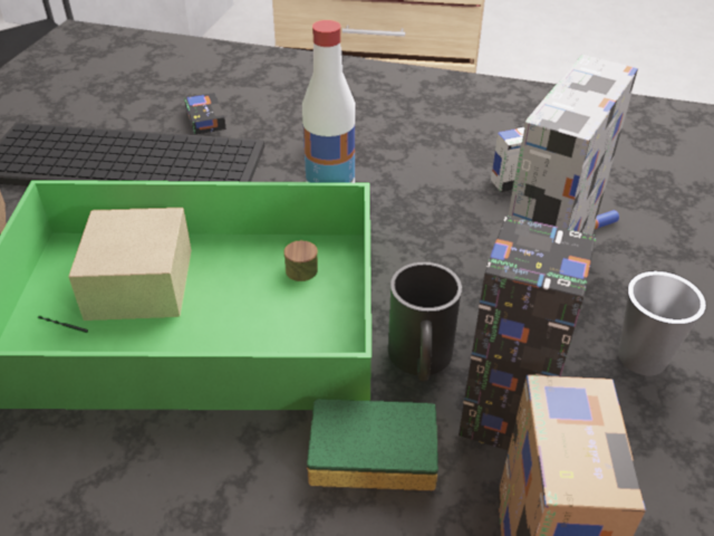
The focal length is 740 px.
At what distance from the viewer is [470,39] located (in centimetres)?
198.0

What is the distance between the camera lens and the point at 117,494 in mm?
625

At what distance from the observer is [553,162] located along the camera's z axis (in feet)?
2.167

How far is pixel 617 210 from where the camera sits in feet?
3.027

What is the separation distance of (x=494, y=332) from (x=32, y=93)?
887mm

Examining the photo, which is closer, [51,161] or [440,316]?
[440,316]

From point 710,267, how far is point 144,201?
2.147 feet

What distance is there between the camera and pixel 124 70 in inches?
46.95

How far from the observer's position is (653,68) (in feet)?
8.774

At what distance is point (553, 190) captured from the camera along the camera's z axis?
0.677 meters

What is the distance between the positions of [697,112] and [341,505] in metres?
0.839

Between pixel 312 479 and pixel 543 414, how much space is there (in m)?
0.223

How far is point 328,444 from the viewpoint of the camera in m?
0.626

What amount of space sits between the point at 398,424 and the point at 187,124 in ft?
2.027

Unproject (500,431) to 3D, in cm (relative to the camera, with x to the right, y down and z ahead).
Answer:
(12.6, 14.3, 64.4)

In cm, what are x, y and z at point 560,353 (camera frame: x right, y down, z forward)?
(15.5, 6.5, 55.9)

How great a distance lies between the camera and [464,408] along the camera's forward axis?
2.102 ft

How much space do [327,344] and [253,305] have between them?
0.098m

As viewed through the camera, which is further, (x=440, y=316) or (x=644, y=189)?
(x=644, y=189)

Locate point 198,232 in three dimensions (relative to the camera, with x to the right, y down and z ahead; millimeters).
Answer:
(-189, -42, 878)
